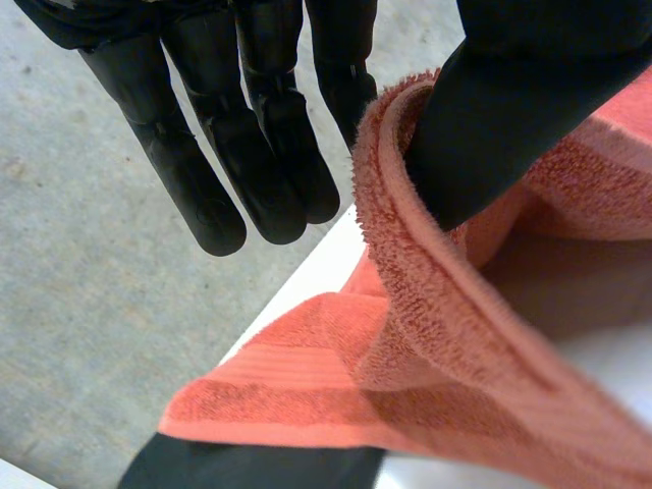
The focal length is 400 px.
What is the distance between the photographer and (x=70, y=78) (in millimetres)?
574

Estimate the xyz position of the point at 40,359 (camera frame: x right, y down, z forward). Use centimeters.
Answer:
(-41.7, 16.2, 57.6)

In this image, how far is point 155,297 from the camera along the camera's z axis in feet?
2.056

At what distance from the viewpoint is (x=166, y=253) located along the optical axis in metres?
0.630

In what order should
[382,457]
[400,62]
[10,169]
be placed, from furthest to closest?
[400,62] > [10,169] > [382,457]

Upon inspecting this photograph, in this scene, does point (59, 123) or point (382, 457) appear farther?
point (59, 123)

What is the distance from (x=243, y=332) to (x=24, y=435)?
33.9 centimetres

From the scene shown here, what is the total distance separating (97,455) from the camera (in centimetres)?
60.7

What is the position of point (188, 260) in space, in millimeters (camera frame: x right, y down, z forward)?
(-222, 20, 642)

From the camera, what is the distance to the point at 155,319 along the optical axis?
0.628m

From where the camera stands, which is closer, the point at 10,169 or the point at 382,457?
the point at 382,457

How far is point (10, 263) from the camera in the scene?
1.831ft

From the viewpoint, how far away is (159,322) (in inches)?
24.83

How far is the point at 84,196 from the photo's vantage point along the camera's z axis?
0.586 metres

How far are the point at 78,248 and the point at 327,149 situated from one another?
42.8cm

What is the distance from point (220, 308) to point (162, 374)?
137 millimetres

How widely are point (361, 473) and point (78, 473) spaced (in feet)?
1.877

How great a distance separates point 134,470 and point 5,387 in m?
0.368

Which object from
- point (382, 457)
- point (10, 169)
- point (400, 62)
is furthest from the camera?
point (400, 62)

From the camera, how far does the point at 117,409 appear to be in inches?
24.20

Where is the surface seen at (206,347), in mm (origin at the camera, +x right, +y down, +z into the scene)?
(-199, 165, 658)

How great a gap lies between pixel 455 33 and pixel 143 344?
82.5 centimetres
